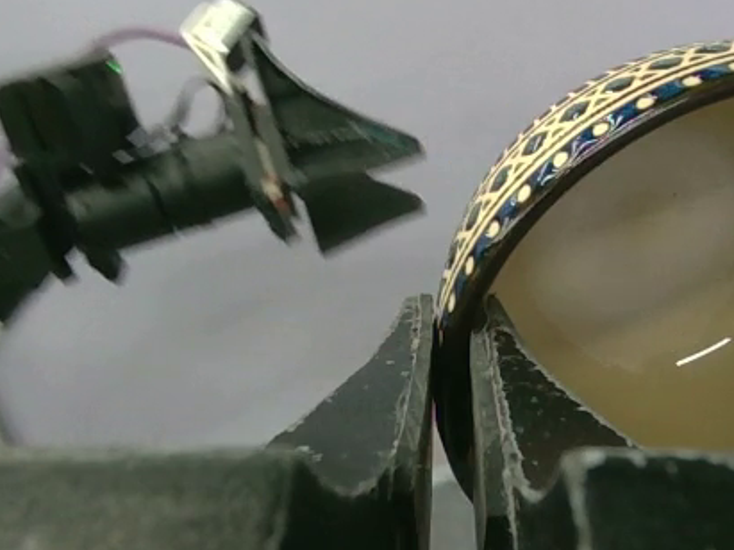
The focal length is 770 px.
[request] Any idea how far the surface at (202, 436) is from the surface at (677, 172)?
[reply] 85 cm
[request] Any idea how far the surface at (504, 8) is from the surface at (308, 358)?
[reply] 46 cm
[request] Any idea how far the surface at (56, 8) is from the surface at (258, 325)?
[reply] 38 cm
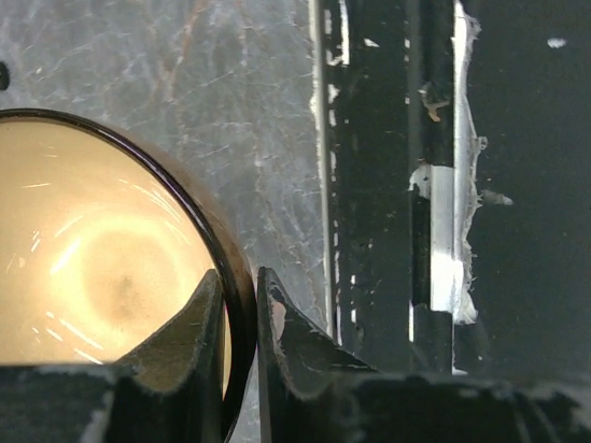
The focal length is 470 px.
[request] Any idea how far the surface at (586, 442) is from the surface at (456, 255)?
[reply] 19 cm
[request] Any idea how far the surface at (172, 371) is from the surface at (176, 102)?
[reply] 23 cm
[request] Any idea how far the surface at (163, 102) is from the surface at (220, 246)?
[reply] 19 cm
